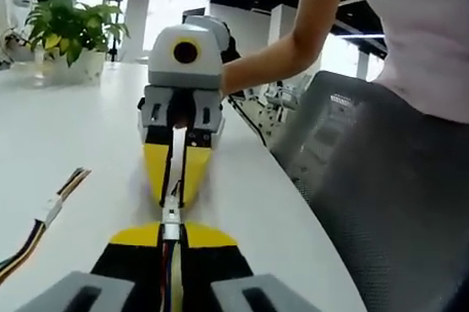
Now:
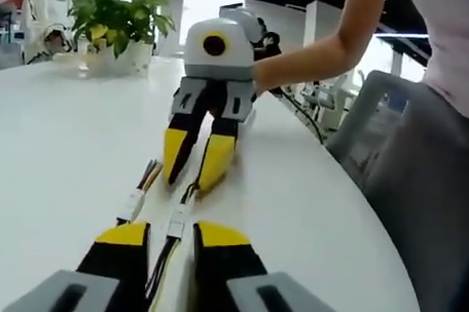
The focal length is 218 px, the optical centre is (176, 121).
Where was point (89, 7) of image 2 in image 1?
[46, 16]
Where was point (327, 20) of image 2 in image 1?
[290, 23]
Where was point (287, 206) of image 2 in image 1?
[212, 214]
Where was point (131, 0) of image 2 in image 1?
[85, 8]
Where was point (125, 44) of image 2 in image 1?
[78, 53]
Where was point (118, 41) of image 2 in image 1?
[71, 50]
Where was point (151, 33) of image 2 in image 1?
[106, 41]
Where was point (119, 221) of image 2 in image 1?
[43, 225]
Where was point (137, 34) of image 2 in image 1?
[91, 42]
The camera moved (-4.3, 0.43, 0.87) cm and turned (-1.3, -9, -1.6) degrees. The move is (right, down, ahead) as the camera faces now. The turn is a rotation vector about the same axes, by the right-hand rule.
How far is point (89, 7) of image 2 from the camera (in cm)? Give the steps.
Same point in image 1: (46, 16)
Lens distortion: too large to triangulate
Depth: about 60.0 cm
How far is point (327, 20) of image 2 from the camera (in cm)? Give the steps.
Same point in image 1: (290, 23)
Lens distortion: too large to triangulate
Depth: about 362.7 cm
